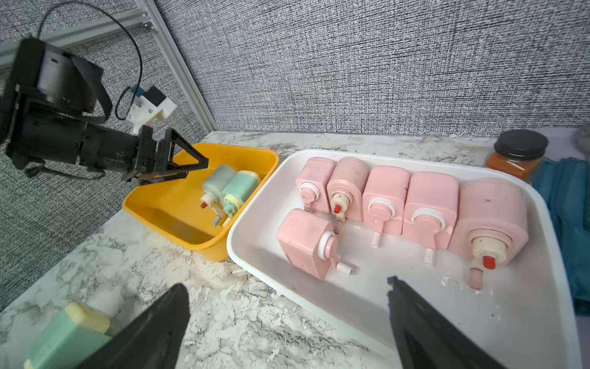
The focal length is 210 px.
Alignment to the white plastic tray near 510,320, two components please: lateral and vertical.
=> right: 23.3 cm and down: 13.2 cm
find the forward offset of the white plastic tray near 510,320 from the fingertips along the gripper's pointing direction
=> approximately 7.1 cm
